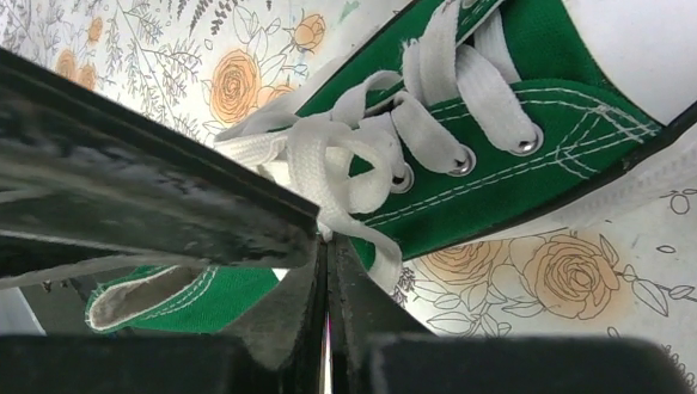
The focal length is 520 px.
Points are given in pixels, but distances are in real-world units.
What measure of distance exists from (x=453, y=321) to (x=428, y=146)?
0.085m

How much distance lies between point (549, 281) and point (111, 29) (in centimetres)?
33.4

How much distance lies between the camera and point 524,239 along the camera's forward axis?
178 mm

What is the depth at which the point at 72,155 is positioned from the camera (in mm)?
57

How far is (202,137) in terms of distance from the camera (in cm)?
29.0

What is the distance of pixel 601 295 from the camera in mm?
163

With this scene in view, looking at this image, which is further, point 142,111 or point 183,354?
point 142,111

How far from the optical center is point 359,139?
123mm

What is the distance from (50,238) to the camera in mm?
80

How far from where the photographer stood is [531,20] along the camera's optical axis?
134mm

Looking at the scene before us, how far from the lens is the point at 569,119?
126mm

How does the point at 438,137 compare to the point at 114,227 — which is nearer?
the point at 114,227

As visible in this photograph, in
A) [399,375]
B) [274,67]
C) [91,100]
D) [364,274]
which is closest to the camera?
[399,375]

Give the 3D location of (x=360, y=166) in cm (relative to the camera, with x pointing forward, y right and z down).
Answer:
(12.8, 0.3, -0.8)

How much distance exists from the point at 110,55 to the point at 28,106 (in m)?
0.346

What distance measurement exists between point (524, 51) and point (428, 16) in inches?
1.68

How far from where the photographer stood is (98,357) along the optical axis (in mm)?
33

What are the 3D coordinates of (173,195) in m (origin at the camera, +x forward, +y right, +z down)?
(0.066, -0.023, 0.000)

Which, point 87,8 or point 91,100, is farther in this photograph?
point 87,8

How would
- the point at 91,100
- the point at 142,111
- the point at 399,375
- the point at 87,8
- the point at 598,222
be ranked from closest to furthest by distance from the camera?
1. the point at 399,375
2. the point at 91,100
3. the point at 598,222
4. the point at 142,111
5. the point at 87,8

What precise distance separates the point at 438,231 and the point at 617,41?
6.9 centimetres

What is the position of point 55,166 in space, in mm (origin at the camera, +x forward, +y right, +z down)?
(59, -34, -4)

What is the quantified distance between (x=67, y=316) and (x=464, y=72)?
0.362m
